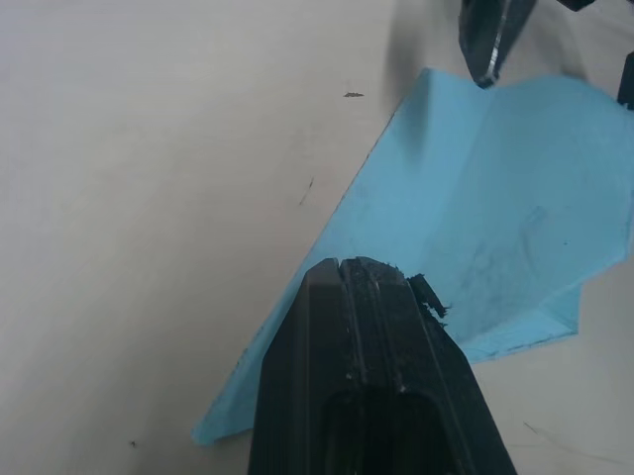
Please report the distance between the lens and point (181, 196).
~11.5 cm

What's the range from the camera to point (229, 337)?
~9.6 cm

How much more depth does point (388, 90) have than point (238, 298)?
~5.1 cm

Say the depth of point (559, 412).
~10.0 cm

